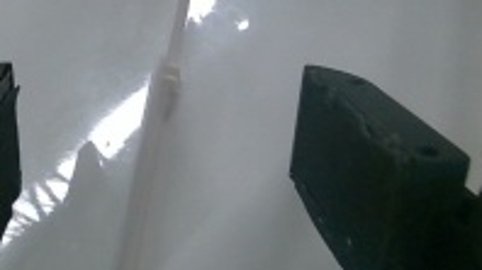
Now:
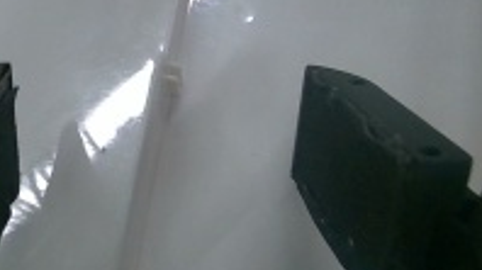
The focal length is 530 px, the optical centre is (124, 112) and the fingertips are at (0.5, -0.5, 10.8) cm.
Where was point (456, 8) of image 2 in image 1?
[435, 16]
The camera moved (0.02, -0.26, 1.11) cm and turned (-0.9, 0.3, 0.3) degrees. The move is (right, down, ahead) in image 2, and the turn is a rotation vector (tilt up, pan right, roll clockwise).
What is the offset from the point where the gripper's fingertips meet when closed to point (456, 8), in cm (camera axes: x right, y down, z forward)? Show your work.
Same point in image 1: (435, 16)
Lens distortion: small
Without the rotation = (435, 16) rotated by (0.9, -0.3, -0.3) degrees = (432, 6)
Shift in x = 432 - 456 = -24 px
Pixels from centre = 432 - 124 = 308 px
Depth = (focal length × move right - pixels from centre × move ahead) / shift = (530 × 0.02 - 308 × 1.11) / (-24) = (10.6 - 341.88) / (-24) = -331.28 / (-24) = 13.8 cm
Right of the camera = (x - centre x) × depth / focal length = (456 - 124) × 13.8 / 530 = 8.6 cm
Down from the camera = (y - centre y) × depth / focal length = (8 - 112) × 13.8 / 530 = -2.7 cm
From the fingertips = (right, down, depth) - fingertips = (8.6, -2.7, 13.8) - (0.5, -0.5, 10.8) = (8.1, -2.2, 3.0) cm
Between the fingers? no
